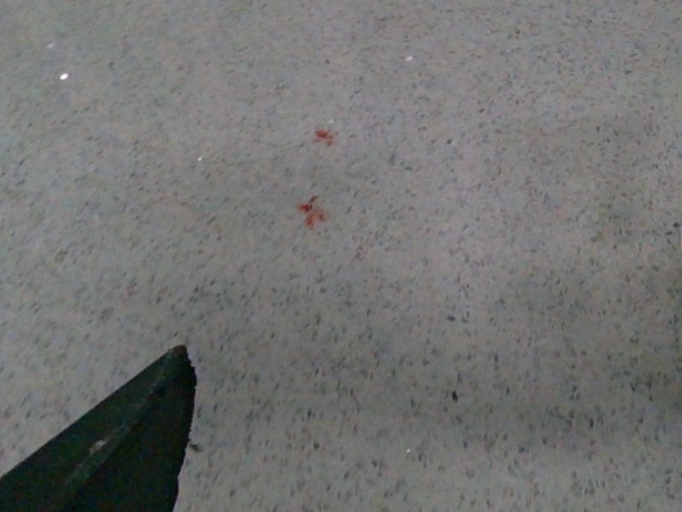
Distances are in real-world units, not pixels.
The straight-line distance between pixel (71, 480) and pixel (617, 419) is 8.2 inches.
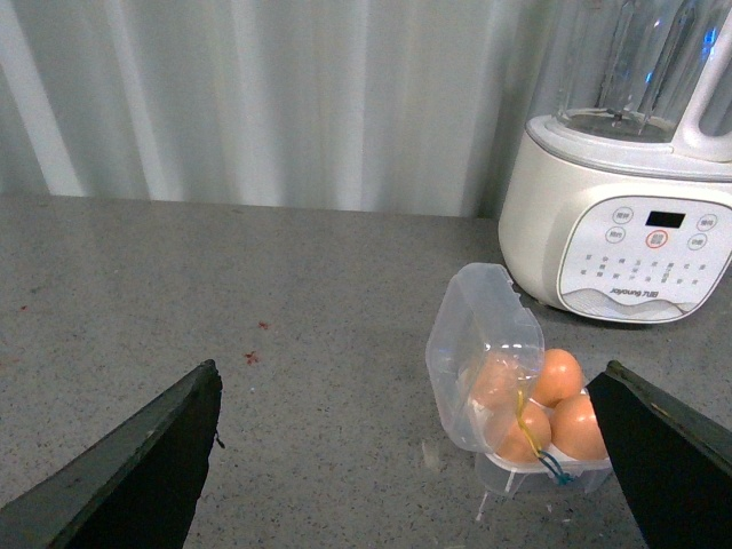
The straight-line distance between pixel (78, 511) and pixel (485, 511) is 11.6 inches.
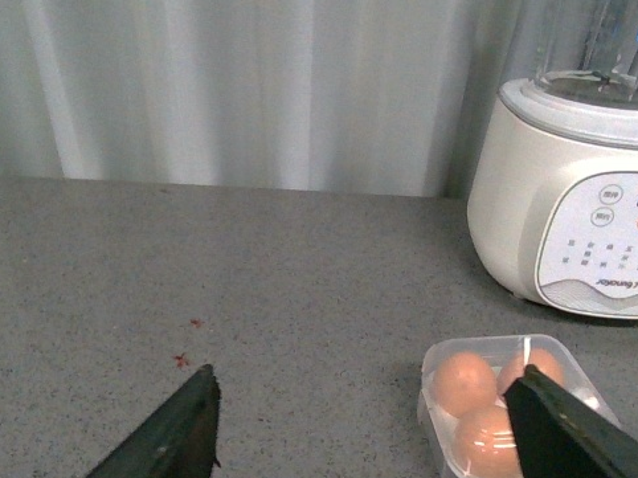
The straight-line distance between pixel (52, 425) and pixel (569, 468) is 14.0 inches.
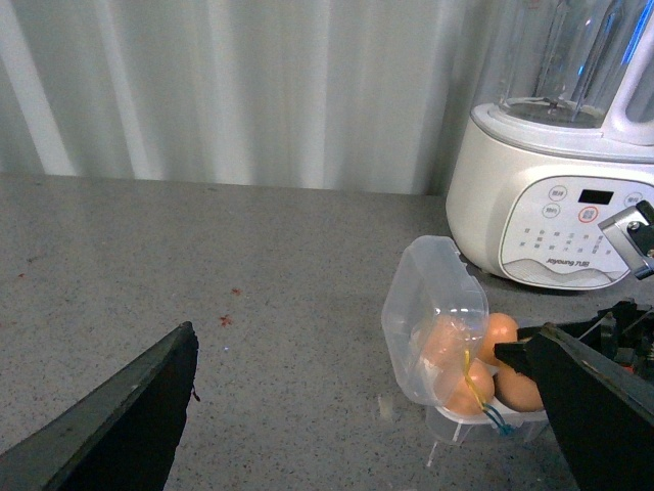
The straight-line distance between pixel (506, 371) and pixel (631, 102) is 12.1 inches.
